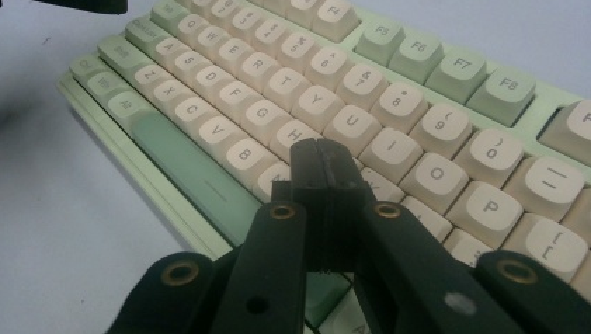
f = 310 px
the point at (111, 65) distance from lens:
16.8 centimeters
d_depth(the point at (129, 51), the point at (180, 149)):
3.6 centimeters
the point at (497, 190) camera distance:
9.9 centimeters
